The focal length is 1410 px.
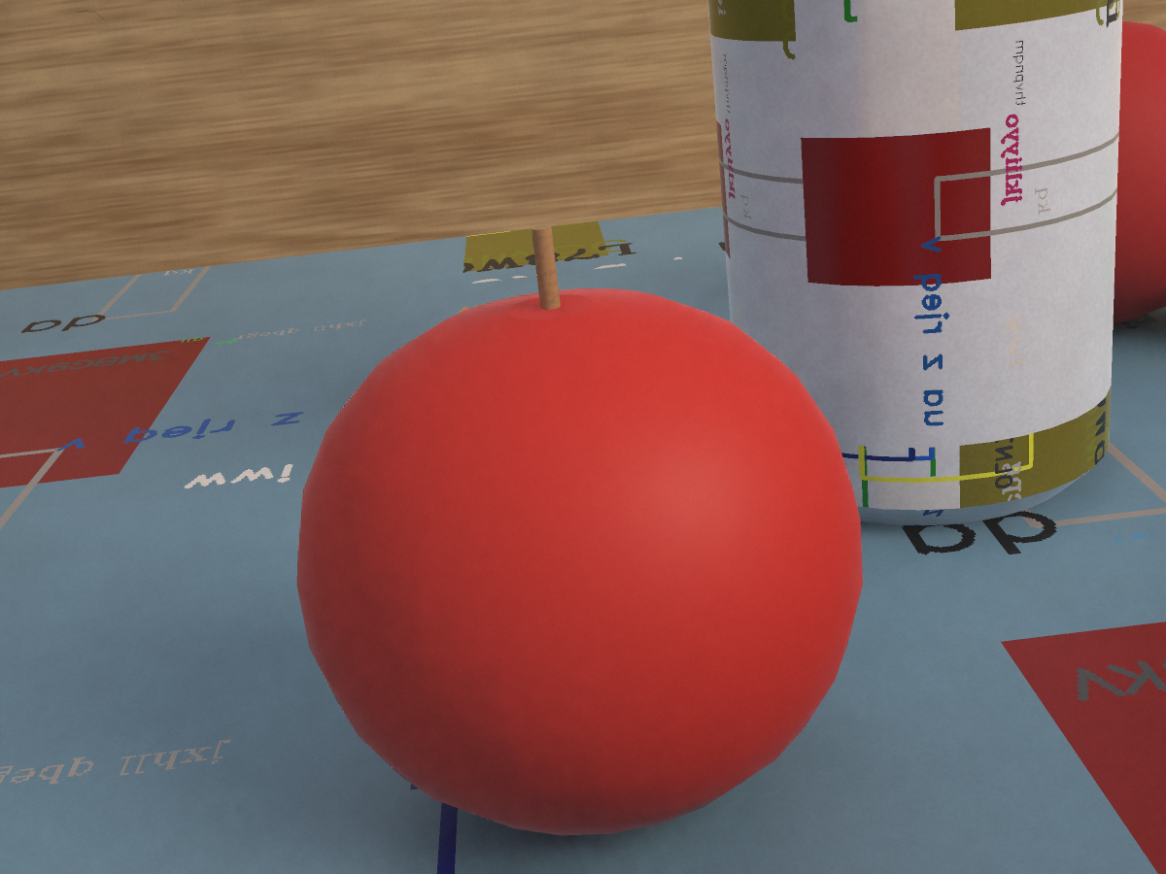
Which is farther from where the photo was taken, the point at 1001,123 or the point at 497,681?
the point at 1001,123

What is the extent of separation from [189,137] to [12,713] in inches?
17.38

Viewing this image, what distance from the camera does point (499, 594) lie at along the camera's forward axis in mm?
153

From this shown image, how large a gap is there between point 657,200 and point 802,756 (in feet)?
1.57

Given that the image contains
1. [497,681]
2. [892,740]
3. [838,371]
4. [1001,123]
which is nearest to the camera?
[497,681]

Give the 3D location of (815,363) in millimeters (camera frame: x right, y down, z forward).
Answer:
(42, -13, 255)

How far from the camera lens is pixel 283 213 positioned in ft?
2.11

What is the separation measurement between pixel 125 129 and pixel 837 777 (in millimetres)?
527

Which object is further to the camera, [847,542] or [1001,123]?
[1001,123]

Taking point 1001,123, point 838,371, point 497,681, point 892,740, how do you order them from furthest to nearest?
point 838,371 > point 1001,123 > point 892,740 > point 497,681

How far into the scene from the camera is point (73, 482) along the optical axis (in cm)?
33.4

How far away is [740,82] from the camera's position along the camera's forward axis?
0.817 ft

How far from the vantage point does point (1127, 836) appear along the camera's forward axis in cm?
17.6

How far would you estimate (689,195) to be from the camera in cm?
65.1

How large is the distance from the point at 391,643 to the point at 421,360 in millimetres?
35

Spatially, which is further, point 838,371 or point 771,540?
point 838,371

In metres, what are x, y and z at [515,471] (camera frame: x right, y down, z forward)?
(-0.007, 0.004, 0.155)

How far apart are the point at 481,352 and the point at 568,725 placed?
0.04 m

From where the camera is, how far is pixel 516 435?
6.18 inches

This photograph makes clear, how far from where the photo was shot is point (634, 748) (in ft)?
0.52

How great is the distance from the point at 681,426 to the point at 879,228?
3.78 inches

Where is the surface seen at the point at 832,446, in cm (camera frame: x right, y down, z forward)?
(3.1, 0.1, 17.6)

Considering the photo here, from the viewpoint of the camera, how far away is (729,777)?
169mm
